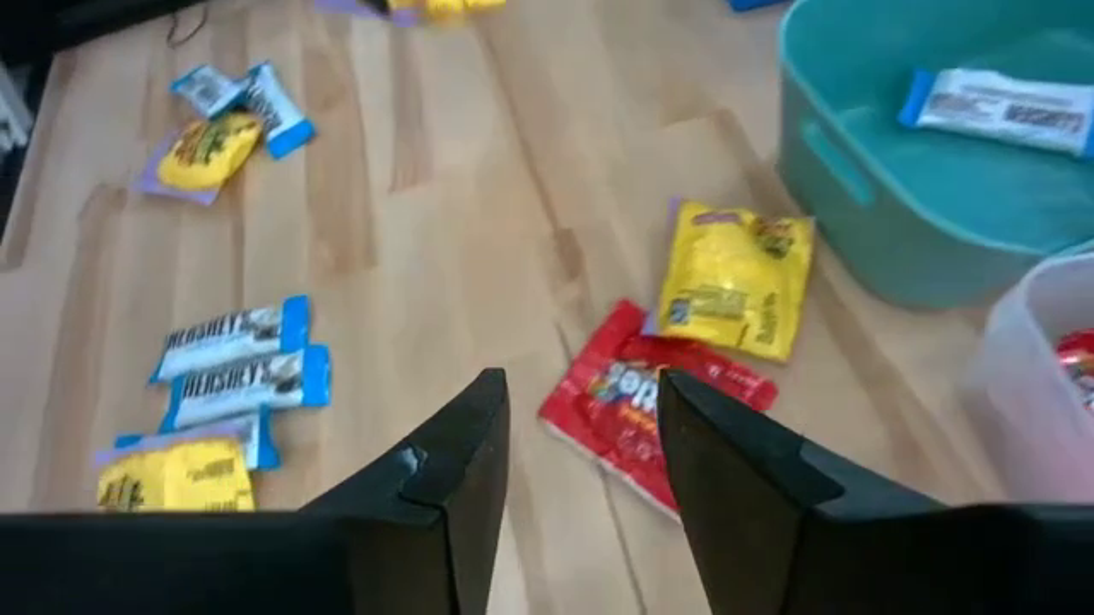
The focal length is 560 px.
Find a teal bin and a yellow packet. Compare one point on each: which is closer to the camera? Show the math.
Teal bin: at (932, 219), depth ≈ 18.4 cm
Yellow packet: at (742, 253), depth ≈ 25.9 cm
Compare the depths: 18.4 < 25.9
Answer: teal bin
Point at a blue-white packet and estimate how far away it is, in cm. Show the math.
Location: (978, 103)
Edges: (995, 140), (1005, 75)
Size in the image = √((1005 - 995)² + (140 - 75)²) = 66 px
Actual size ≈ 3.1 cm
Distance from the camera = focal length · actual size / size in the image = 560 · 3.1 / 66 = 26.3 cm
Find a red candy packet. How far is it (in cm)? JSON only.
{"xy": [599, 410], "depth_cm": 25.4}
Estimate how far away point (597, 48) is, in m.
0.36
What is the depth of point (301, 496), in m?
0.27
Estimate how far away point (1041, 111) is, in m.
0.26
